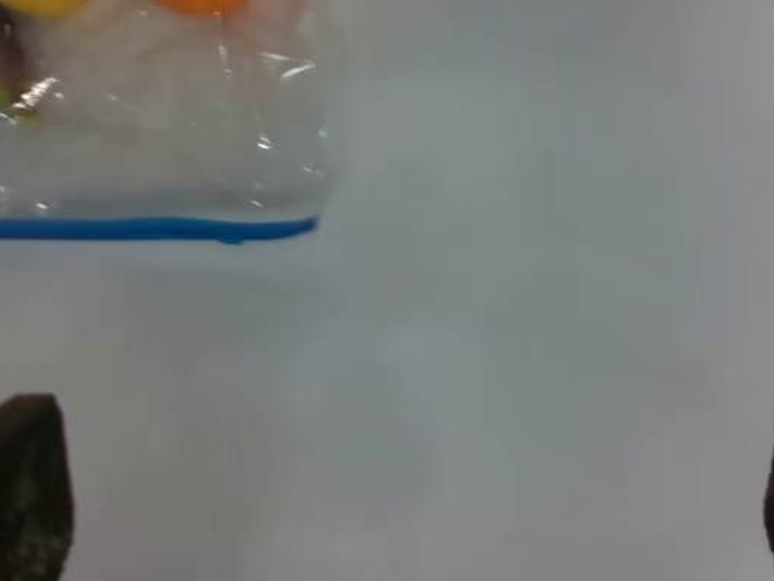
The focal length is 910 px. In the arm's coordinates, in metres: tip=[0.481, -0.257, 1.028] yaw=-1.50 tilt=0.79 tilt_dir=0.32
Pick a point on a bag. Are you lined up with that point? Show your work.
Bag: at (126, 68)
Going straight down, the gripper lands at: (543, 533)
Gap right in the image: about -0.207 m
Gap up in the image: about 0.241 m
Image right, in the arm's axes = (cos(yaw), sin(yaw)) = (cos(-1.50), sin(-1.50)) = (0.071, -0.997)
Image up, in the arm's axes = (-sin(yaw), cos(yaw)) = (0.997, 0.071)
Move = gap right * image right + gap up * image up = -0.207 * (0.071, -0.997) + 0.241 * (0.997, 0.071) = (0.226, 0.223) m
New position = tip + move = (0.481, -0.257) + (0.226, 0.223) = (0.707, -0.034) m
Distance to move = sqrt(0.226^2 + 0.223^2) = 0.317 m
Lined up (within 0.02 m)? 0.317 >= 0.02, so no
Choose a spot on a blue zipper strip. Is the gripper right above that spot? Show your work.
Blue zipper strip: at (139, 228)
Going straight down, the gripper lands at: (543, 533)
Gap right in the image: about -0.191 m
Gap up in the image: about 0.148 m
Image right, in the arm's axes = (cos(yaw), sin(yaw)) = (cos(-1.50), sin(-1.50)) = (0.071, -0.997)
Image up, in the arm's axes = (-sin(yaw), cos(yaw)) = (0.997, 0.071)
Move = gap right * image right + gap up * image up = -0.191 * (0.071, -0.997) + 0.148 * (0.997, 0.071) = (0.134, 0.201) m
New position = tip + move = (0.481, -0.257) + (0.134, 0.201) = (0.615, -0.056) m
Distance to move = sqrt(0.134^2 + 0.201^2) = 0.242 m
Lined up (within 0.02 m)? 0.242 >= 0.02, so no
